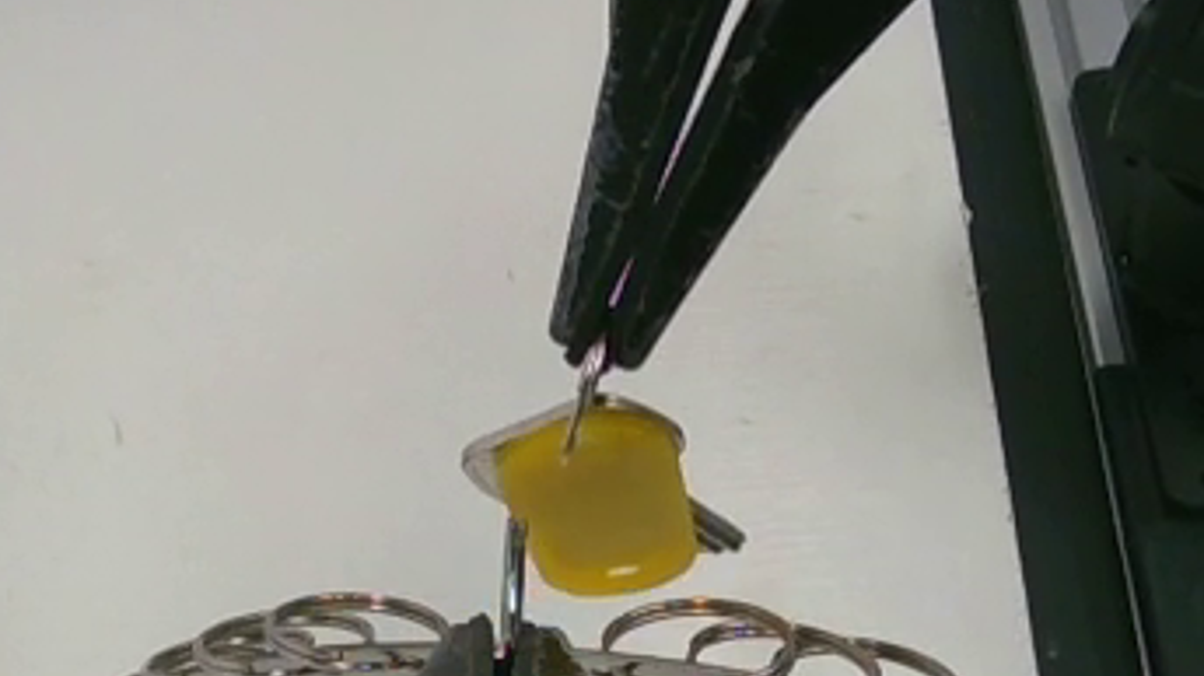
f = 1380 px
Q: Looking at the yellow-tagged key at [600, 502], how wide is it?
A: Approximately 2.0 centimetres.
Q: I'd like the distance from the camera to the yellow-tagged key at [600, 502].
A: Roughly 15.6 centimetres from the viewpoint.
